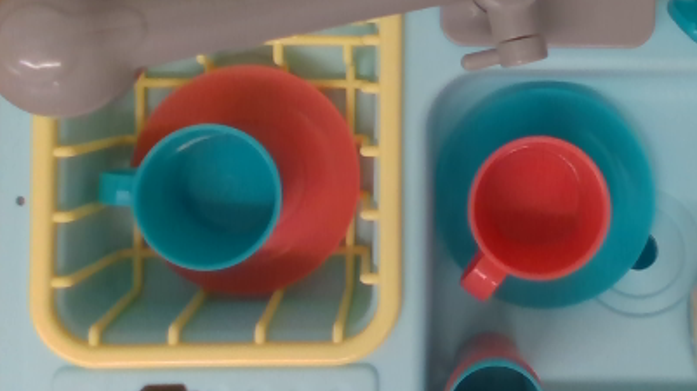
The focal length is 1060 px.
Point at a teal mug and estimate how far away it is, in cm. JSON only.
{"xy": [207, 197], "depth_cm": 46.4}
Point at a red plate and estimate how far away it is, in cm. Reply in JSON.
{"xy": [311, 171], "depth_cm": 45.7}
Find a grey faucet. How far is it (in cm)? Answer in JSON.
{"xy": [256, 4], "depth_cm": 24.5}
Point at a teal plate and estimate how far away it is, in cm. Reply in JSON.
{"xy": [544, 110], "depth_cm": 47.3}
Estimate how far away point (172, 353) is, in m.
0.400
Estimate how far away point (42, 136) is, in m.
0.410
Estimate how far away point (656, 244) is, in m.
0.485
